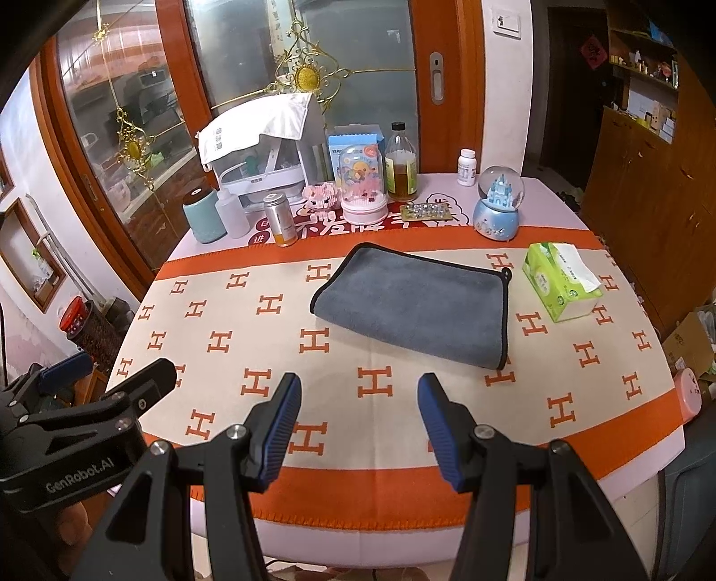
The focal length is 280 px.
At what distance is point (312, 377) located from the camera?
370mm

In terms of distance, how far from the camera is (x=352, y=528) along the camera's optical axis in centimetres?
23.6

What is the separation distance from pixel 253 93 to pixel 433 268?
2.279 feet

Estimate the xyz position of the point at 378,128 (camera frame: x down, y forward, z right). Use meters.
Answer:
(-0.417, 0.540, 0.045)

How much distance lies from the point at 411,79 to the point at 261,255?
0.628m

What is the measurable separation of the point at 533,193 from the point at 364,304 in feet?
2.086

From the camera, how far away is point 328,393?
35.3cm

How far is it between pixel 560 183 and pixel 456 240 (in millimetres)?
2896

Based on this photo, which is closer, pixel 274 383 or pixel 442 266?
pixel 274 383

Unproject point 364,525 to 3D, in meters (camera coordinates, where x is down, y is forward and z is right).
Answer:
(0.248, 0.238, 0.007)

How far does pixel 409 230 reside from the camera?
21.84 inches

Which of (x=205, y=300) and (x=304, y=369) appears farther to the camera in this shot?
(x=205, y=300)

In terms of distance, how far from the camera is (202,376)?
0.386 m

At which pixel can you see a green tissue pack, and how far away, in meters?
[561,281], 0.346 meters

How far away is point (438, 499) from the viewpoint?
24.8 cm

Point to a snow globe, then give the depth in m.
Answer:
(496, 205), 0.466 m

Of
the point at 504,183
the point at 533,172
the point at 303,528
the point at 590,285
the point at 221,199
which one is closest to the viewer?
the point at 303,528

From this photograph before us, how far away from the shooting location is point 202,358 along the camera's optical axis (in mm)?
408

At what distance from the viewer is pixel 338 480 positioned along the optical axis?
10.91 inches
